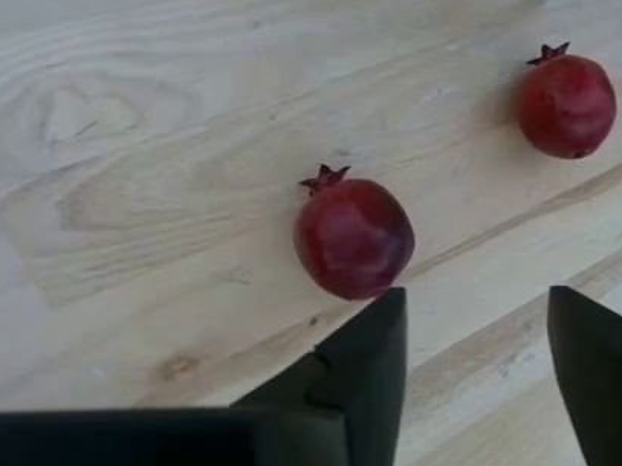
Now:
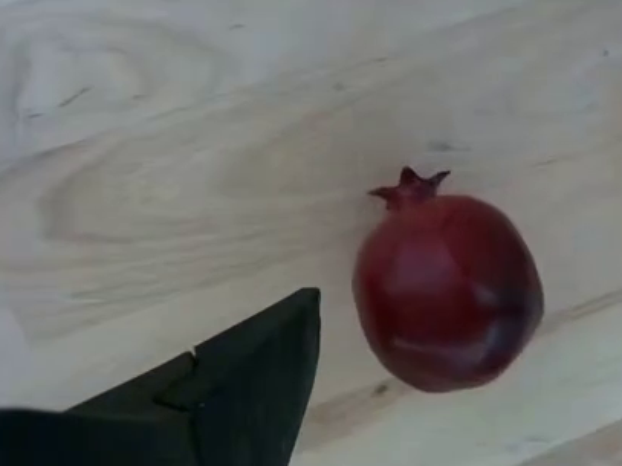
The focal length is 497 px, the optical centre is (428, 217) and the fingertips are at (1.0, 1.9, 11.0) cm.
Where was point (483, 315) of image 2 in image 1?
[381, 246]
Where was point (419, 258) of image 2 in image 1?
[339, 213]
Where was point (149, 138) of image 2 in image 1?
[141, 155]
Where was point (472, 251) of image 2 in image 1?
[371, 209]
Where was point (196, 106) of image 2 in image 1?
[174, 132]
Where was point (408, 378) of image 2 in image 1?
[337, 291]
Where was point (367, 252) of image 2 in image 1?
[303, 216]
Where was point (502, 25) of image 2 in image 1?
[374, 75]
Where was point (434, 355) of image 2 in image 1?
[353, 272]
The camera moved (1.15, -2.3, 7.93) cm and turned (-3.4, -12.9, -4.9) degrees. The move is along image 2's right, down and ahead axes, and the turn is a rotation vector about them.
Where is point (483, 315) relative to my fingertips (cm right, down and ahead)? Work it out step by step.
Same point in image 1: (381, 246)
Lens distortion: small
With the camera's turn undone = (381, 246) rotated by (3.4, 12.9, 4.9) degrees = (492, 217)
Shift in y = 217 - 315 = -98 px
Pixels from centre = 217 - 217 = 0 px
Depth = (focal length × move down - pixels from centre × move ahead) / shift = (497 × (-2.3) - 0 × 7.93) / (-98) = (-1143.1 - 0) / (-98) = -1143.1 / (-98) = 11.7 cm
Right of the camera = (x - centre x) × depth / focal length = (483 - 428) × 11.7 / 497 = 1.3 cm
Down from the camera = (y - centre y) × depth / focal length = (315 - 217) × 11.7 / 497 = 2.3 cm
Offset = (right, down, depth) - fingertips = (1.3, 2.3, 11.7) - (1.0, 1.9, 11.0) = (0.3, 0.4, 0.7) cm
Would closing now pinch that exact spot? yes
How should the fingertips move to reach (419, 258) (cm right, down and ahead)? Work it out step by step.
Same point in image 1: (339, 213)
Lens distortion: small
With the camera's turn undone = (339, 213) rotated by (3.4, 12.9, 4.9) degrees = (454, 181)
Shift in y = 181 - 258 = -77 px
Pixels from centre = 181 - 217 = -36 px
Depth = (focal length × move down - pixels from centre × move ahead) / shift = (497 × (-2.3) - (-36) × 7.93) / (-77) = (-1143.1 - (-285.48)) / (-77) = -857.62 / (-77) = 11.1 cm
Right of the camera = (x - centre x) × depth / focal length = (419 - 428) × 11.1 / 497 = -0.2 cm
Down from the camera = (y - centre y) × depth / focal length = (258 - 217) × 11.1 / 497 = 0.9 cm
Offset = (right, down, depth) - fingertips = (-0.2, 0.9, 11.1) - (1.0, 1.9, 11.0) = (-1.2, -1.0, 0.1) cm
Would closing now pinch that exact spot? yes
